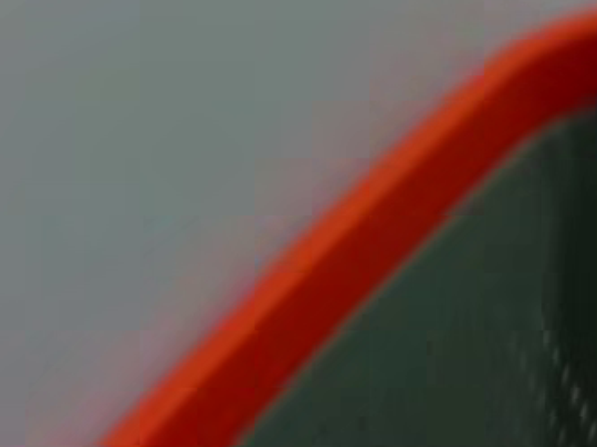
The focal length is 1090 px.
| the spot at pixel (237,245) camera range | 25 centimetres |
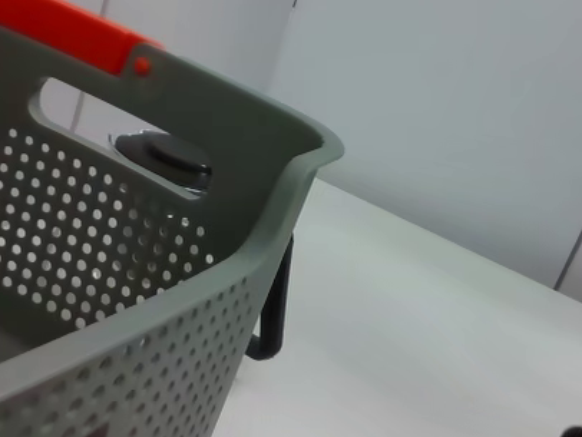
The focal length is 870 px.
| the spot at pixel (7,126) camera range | 47 centimetres |
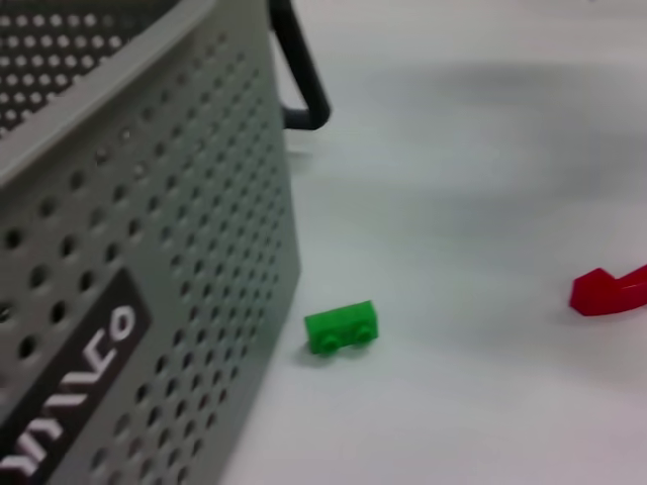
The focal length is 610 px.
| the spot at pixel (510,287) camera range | 29 centimetres |
